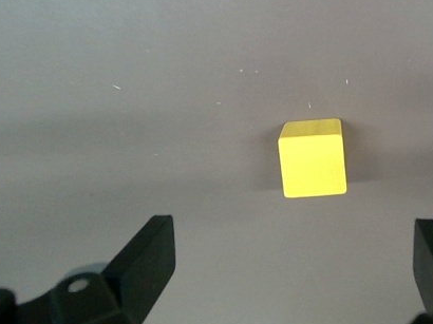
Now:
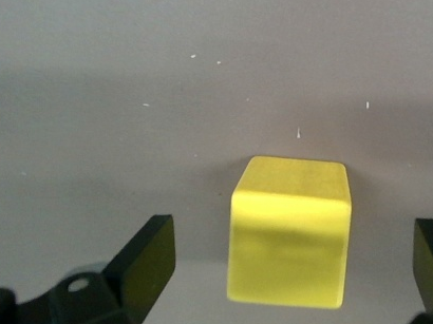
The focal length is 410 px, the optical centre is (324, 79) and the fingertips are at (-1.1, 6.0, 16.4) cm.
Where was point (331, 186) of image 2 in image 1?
[330, 129]
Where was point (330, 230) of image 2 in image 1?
[333, 152]
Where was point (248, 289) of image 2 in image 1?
[294, 189]
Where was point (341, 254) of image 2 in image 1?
[341, 163]
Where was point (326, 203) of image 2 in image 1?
[328, 136]
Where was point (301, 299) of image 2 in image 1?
[324, 190]
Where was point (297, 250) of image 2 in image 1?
[317, 165]
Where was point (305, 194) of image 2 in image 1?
[316, 134]
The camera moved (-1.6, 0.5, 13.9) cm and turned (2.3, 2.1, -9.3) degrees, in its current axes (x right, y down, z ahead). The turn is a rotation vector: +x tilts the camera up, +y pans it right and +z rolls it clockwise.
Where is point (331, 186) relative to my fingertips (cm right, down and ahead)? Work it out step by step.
In image 1: (330, 129)
Lens distortion: small
Without the rotation = (330, 129) rotated by (-2.3, -2.1, 9.3) degrees = (305, 145)
Parallax in y = 145 - 186 = -41 px
Pixels from centre = 145 - 79 = 66 px
Depth = (focal length * move down - pixels from centre * move ahead) / parallax = (410 * 0.5 - 66 * 13.9) / (-41) = (205 - 917.4) / (-41) = -712.4 / (-41) = 17.4 cm
Right of the camera = (x - centre x) * depth / focal length = (331 - 324) * 17.4 / 410 = 0.3 cm
Down from the camera = (y - centre y) * depth / focal length = (186 - 79) * 17.4 / 410 = 4.5 cm
From the fingertips = (right, down, depth) - fingertips = (0.3, 4.5, 17.4) - (-1.1, 6.0, 16.4) = (1.4, -1.5, 1.0) cm
Would the fingertips close on that exact spot? maybe
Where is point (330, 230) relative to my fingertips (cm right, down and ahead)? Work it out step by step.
In image 1: (333, 152)
Lens distortion: small
Without the rotation = (333, 152) rotated by (-2.3, -2.1, 9.3) degrees = (305, 168)
Parallax in y = 168 - 230 = -62 px
Pixels from centre = 168 - 79 = 89 px
Depth = (focal length * move down - pixels from centre * move ahead) / parallax = (410 * 0.5 - 89 * 13.9) / (-62) = (205 - 1237.1) / (-62) = -1032.1 / (-62) = 16.6 cm
Right of the camera = (x - centre x) * depth / focal length = (330 - 324) * 16.6 / 410 = 0.2 cm
Down from the camera = (y - centre y) * depth / focal length = (230 - 79) * 16.6 / 410 = 6.1 cm
From the fingertips = (right, down, depth) - fingertips = (0.2, 6.1, 16.6) - (-1.1, 6.0, 16.4) = (1.3, 0.1, 0.2) cm
Would the fingertips close on that exact spot? yes
